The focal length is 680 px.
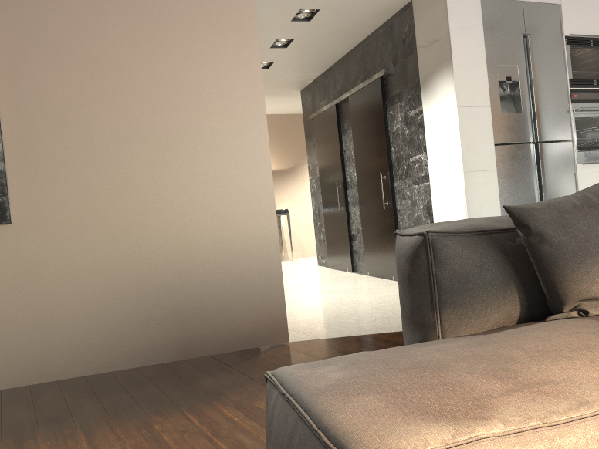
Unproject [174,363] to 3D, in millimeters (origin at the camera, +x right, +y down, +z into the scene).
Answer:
(-687, 772, 3900)

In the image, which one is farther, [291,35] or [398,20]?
[291,35]

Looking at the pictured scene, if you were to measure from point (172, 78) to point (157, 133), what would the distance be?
13.0 inches

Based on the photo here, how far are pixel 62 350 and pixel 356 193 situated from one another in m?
4.47

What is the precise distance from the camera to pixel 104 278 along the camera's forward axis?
3.89 m

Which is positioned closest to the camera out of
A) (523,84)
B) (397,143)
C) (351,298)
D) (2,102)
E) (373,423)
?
(373,423)

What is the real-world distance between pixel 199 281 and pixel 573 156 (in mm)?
3469

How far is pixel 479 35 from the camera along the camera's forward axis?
17.3ft

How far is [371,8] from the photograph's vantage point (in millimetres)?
5915

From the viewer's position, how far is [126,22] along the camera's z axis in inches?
154

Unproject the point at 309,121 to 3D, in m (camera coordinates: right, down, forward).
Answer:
(0.14, -1.42, 9.42)

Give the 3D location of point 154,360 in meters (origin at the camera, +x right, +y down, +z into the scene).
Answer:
(-0.80, 0.76, 3.95)

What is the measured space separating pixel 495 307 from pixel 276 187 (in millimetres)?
9982

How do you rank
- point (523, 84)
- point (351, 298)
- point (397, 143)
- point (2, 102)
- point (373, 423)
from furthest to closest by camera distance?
point (397, 143)
point (351, 298)
point (523, 84)
point (2, 102)
point (373, 423)

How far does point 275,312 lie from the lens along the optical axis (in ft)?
13.5

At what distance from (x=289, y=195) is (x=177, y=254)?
25.8ft

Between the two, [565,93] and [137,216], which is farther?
[565,93]

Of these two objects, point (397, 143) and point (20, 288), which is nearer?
point (20, 288)

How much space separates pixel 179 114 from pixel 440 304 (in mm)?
2539

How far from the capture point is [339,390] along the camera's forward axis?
1.35 m

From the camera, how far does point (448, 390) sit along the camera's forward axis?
4.02 feet

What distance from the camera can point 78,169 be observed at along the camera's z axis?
3866 mm

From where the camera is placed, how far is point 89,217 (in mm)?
3874
